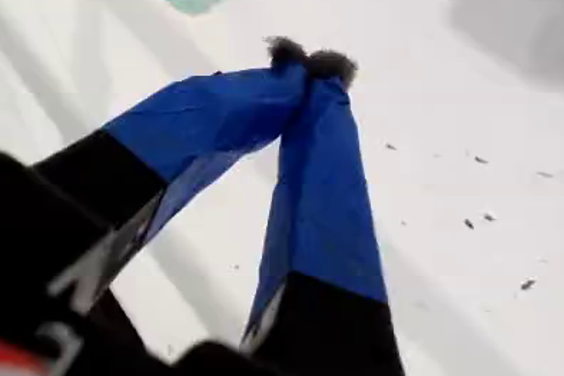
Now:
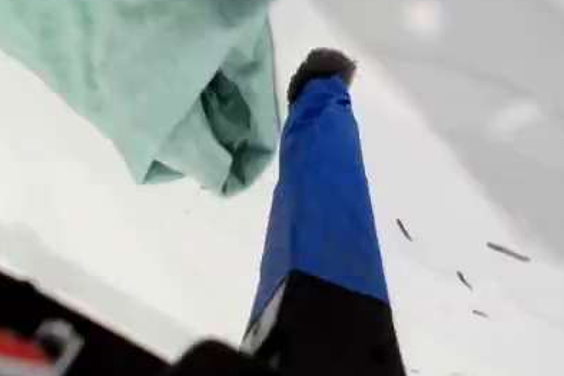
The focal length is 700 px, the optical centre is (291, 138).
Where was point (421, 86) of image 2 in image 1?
out of view
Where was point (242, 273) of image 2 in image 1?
[298, 12]
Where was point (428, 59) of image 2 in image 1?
out of view
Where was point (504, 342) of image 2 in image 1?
out of view
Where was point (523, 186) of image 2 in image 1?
out of view
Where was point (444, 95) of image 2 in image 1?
out of view
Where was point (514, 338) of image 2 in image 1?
out of view
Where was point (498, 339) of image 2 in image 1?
out of view
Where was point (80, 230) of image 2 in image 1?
out of view
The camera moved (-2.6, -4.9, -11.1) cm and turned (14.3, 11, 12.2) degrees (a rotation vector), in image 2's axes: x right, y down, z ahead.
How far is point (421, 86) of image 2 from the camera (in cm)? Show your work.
Match in image 1: out of view, so can't triangulate
Depth ≈ 28.9 cm
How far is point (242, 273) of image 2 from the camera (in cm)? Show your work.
Match in image 1: (298, 12)
Lens distortion: small
Corrected for the turn = (298, 12) rotated by (-14.3, -11, -12.2) degrees = (155, 203)
Shift in x = 155 − 242 = -87 px
Pixels from centre = 155 − 291 = -136 px
Depth = (focal length × move right − pixels from centre × move ahead) / shift = (700 × (-2.6) − (-136) × (-11.1)) / (-87) = (-1820 − 1509.6) / (-87) = -3329.6 / (-87) = 38.3 cm
